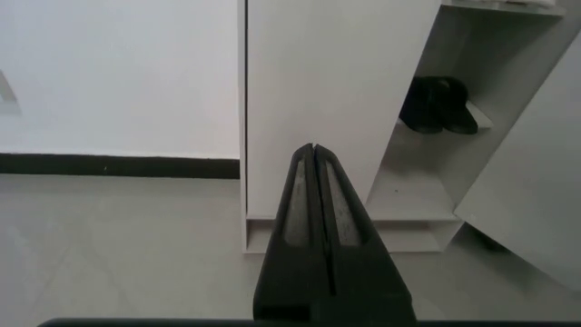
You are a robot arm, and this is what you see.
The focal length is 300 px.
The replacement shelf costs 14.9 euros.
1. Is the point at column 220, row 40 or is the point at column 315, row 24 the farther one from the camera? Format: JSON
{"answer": "point at column 220, row 40"}
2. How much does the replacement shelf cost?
The replacement shelf costs 14.9 euros.
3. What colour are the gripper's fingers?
The gripper's fingers are mostly black.
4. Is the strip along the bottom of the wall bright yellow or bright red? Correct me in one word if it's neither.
Black
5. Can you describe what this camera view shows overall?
A gripper with two tapered fingers points forward into a room with a plain floor and a wall with a skirting strip. Ahead of it stands a cabinet with an open section on the right, where some items rest on a shelf.
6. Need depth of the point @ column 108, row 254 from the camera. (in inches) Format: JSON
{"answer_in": 28.6}
